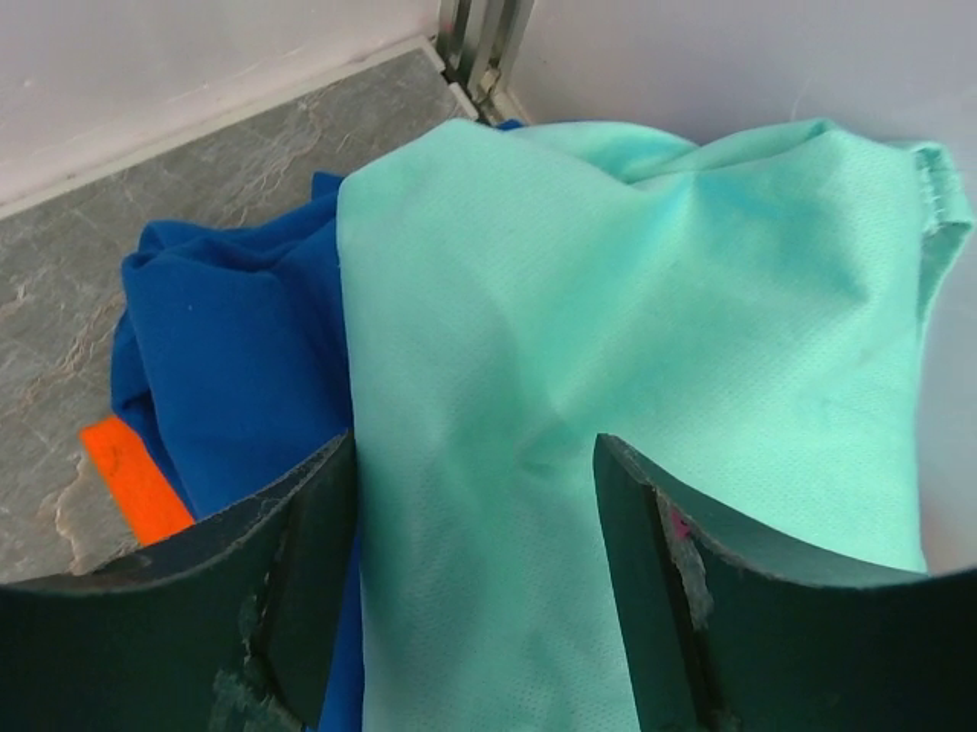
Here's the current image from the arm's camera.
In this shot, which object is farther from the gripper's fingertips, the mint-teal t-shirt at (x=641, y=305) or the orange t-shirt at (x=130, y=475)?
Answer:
orange t-shirt
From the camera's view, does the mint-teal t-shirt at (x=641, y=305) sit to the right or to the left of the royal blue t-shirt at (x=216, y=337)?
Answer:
right
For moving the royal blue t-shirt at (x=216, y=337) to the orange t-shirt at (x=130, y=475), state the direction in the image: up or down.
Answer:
down
